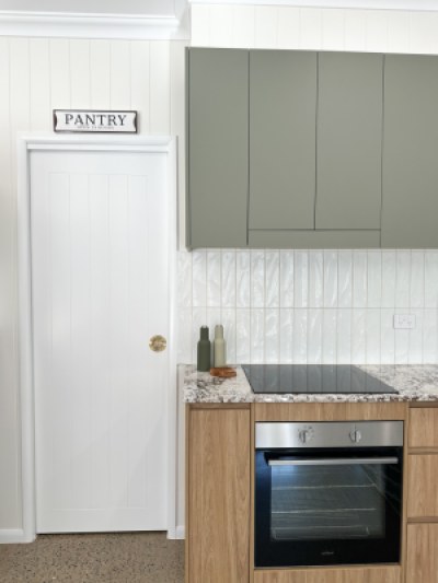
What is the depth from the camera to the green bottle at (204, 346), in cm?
251.2
